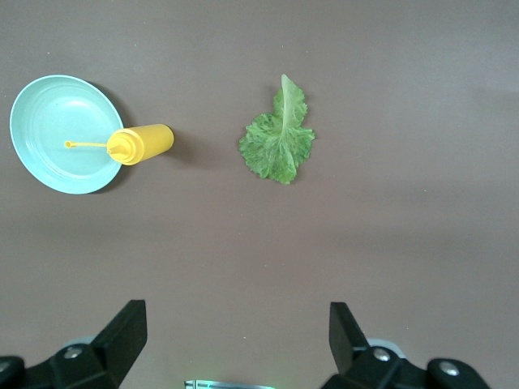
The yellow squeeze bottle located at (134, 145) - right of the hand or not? no
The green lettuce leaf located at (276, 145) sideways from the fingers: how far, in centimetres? Roughly 4 centimetres to the right.
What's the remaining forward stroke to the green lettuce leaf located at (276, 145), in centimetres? Around 37 centimetres to go.
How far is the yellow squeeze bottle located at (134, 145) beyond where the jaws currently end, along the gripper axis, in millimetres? I'd say 252 millimetres.
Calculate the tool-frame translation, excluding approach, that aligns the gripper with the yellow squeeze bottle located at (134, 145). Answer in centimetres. It's 15 centimetres to the left and 10 centimetres up in the gripper's frame.
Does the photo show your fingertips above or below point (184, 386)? In the photo, the fingertips are above point (184, 386).
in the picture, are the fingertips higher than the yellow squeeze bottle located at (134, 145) No.
